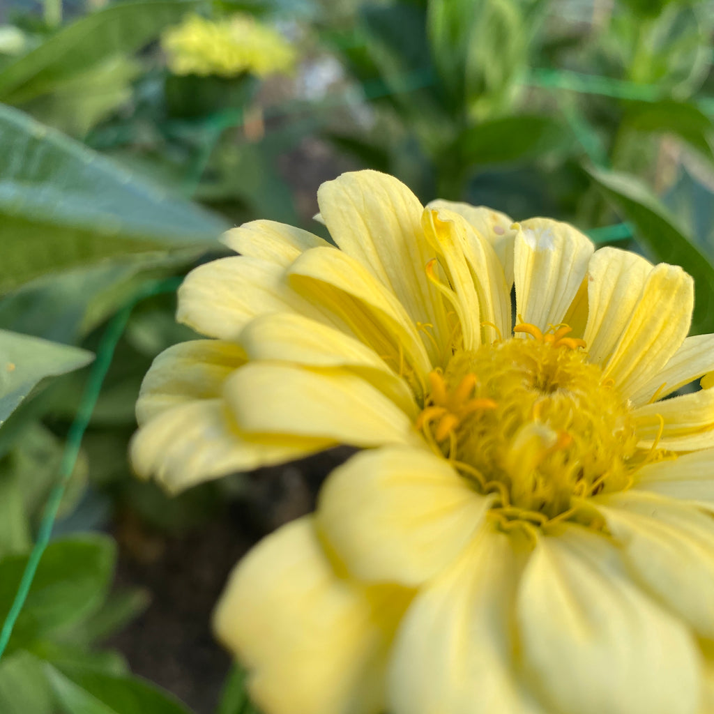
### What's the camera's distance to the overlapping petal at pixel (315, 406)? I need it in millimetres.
The depth is 97 millimetres.

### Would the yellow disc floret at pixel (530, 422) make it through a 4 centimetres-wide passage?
Yes.

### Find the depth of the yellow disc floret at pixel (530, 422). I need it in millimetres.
Approximately 112 millimetres.

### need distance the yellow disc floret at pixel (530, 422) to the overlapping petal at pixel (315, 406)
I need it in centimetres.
Roughly 2.8 centimetres.

